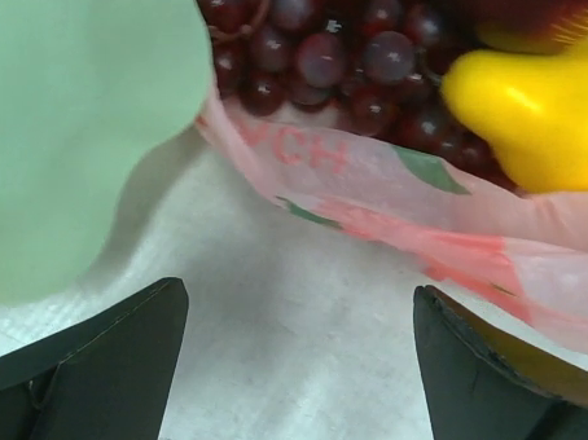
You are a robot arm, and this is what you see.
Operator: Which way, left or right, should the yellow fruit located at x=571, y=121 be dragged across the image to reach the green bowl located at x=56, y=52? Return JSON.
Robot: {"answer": "left"}
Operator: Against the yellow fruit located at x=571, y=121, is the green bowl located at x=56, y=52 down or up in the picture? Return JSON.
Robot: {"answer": "up"}
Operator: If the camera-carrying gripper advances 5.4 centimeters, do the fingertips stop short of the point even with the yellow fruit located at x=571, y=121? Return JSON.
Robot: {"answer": true}
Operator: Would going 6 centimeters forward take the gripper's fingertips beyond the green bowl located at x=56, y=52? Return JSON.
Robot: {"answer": false}
